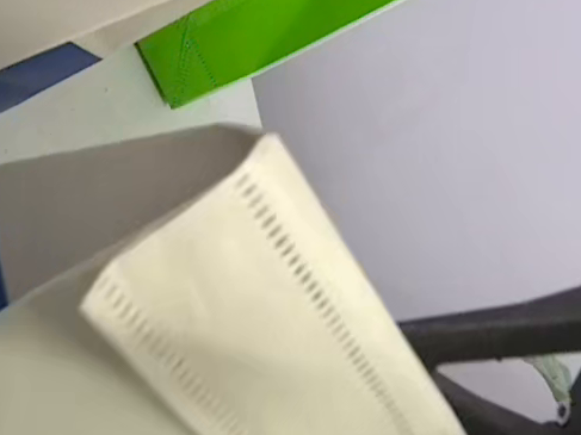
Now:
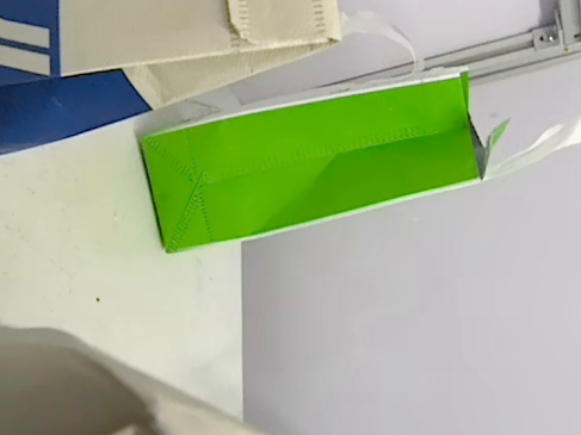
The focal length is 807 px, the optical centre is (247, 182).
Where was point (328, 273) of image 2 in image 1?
[346, 71]
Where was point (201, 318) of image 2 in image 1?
hidden
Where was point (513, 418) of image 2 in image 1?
[565, 177]
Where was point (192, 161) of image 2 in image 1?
hidden
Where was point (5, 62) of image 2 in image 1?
out of view
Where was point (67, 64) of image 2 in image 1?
out of view
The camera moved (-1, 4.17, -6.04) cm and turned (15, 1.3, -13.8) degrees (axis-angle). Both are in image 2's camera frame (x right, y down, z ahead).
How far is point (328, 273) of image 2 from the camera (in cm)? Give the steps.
Same point in image 1: (346, 71)
Lens distortion: small, but non-square pixels can throw off triangulation
Depth ≈ 91.6 cm
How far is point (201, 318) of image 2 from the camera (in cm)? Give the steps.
Same point in image 1: hidden, so can't triangulate
Depth ≈ 75.2 cm
